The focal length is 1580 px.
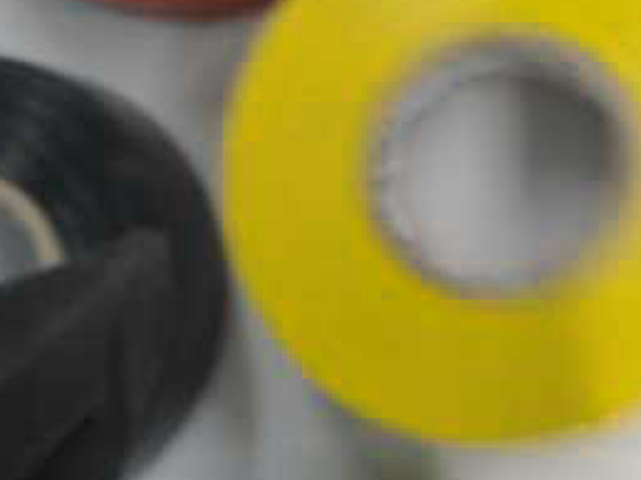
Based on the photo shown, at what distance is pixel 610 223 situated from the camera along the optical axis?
0.199 meters

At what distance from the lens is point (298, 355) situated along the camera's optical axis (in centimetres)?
20.9

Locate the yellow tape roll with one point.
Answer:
[508,169]

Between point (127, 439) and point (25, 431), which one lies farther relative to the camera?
point (127, 439)

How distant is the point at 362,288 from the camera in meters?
0.207

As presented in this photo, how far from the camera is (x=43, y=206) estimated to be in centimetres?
22.1

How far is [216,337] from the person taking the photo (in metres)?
0.230

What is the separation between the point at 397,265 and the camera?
0.206 metres

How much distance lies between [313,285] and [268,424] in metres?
0.033

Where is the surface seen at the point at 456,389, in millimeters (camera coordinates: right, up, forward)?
(18, -19, 204)

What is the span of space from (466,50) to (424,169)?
0.023 m

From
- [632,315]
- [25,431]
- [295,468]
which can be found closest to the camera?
[25,431]

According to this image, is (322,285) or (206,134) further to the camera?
(206,134)

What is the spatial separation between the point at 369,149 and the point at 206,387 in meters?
0.049

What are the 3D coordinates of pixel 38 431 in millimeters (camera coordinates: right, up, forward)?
(-23, -16, 130)

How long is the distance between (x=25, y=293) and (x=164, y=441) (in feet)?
0.316

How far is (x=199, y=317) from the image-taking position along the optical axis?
0.733 feet

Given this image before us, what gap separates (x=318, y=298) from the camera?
20.8 centimetres
